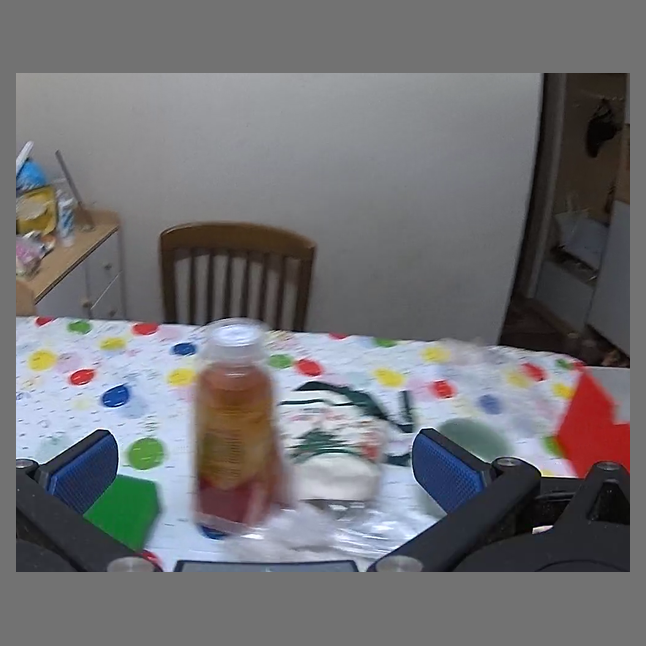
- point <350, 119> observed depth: 4.0 ft
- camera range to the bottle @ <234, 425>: 1.0 ft
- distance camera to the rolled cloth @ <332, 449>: 1.3 ft
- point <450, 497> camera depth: 0.4 ft
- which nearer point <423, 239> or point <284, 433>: point <284, 433>
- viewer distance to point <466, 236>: 4.6 ft
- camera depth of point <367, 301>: 4.8 ft
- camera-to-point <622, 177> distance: 7.3 ft
